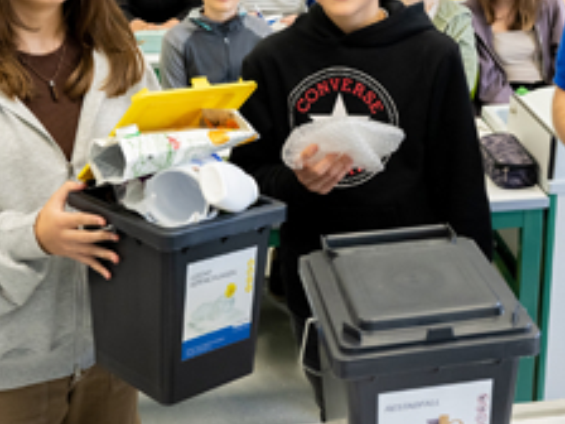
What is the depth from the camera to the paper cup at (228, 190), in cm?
111.1
